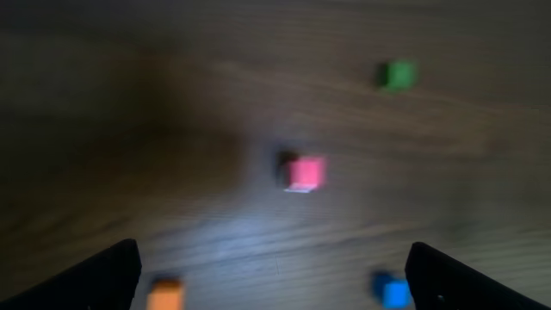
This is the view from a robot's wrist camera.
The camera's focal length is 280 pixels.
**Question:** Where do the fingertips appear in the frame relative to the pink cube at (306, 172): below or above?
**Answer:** below

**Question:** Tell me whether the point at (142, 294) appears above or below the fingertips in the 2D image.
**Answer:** below

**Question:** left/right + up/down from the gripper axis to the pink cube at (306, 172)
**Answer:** right: 2.9 cm; down: 5.6 cm

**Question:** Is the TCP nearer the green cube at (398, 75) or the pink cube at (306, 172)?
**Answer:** pink cube

